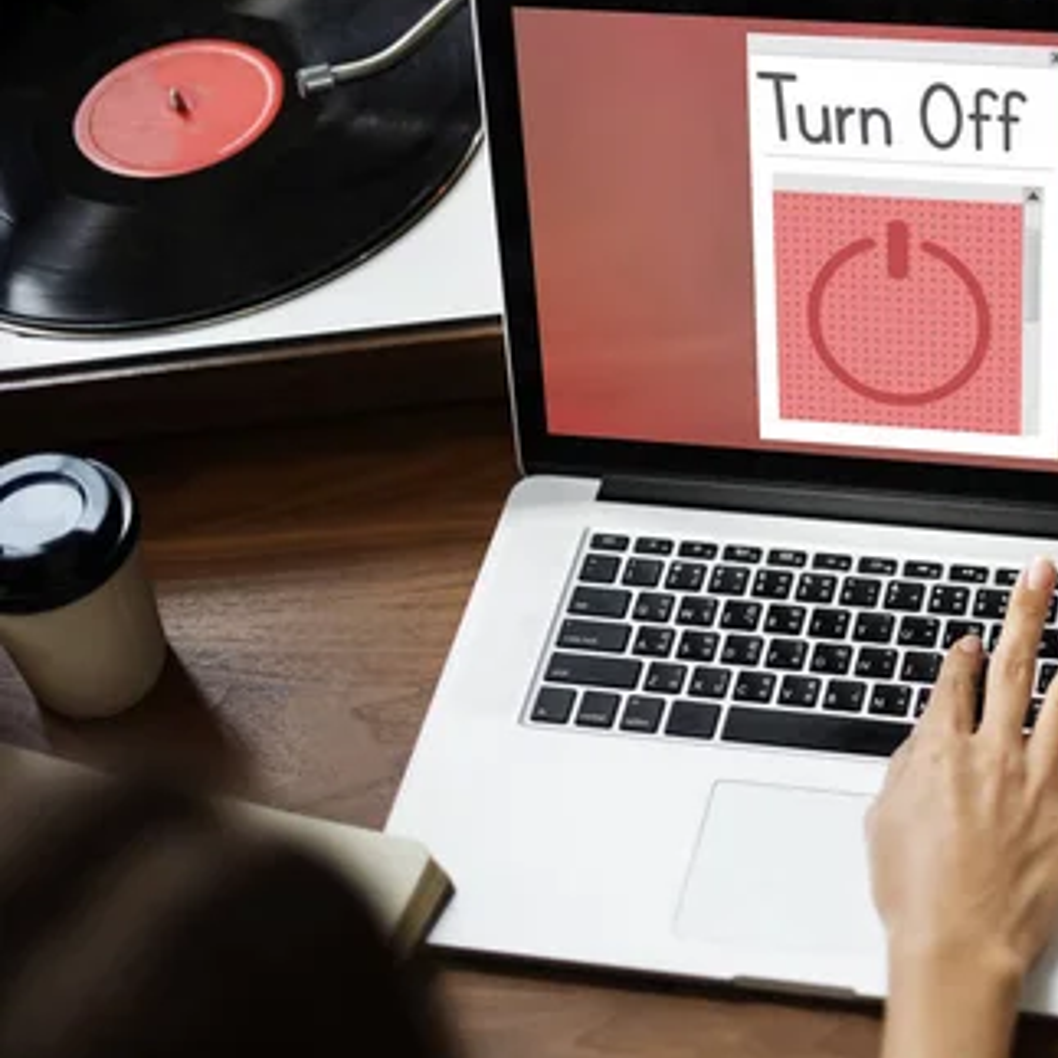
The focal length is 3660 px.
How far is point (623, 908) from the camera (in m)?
1.440
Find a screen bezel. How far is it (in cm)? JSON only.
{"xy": [961, 14], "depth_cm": 147.7}
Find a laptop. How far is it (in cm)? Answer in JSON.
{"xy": [892, 456], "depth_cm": 155.8}
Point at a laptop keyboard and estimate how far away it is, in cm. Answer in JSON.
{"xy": [843, 646], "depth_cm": 151.6}
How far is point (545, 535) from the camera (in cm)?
157.0
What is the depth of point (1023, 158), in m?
1.501
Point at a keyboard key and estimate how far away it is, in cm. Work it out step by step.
Pixel: (817, 732)
Opposite edges: (725, 725), (905, 738)
Apparent size = sqrt((905 - 725)^2 + (738 - 725)^2) = 180 px
Actual size: about 7.4 cm
Distance = focal length * actual size / apparent size = 3660 * 7.4 / 180 = 150.5 cm
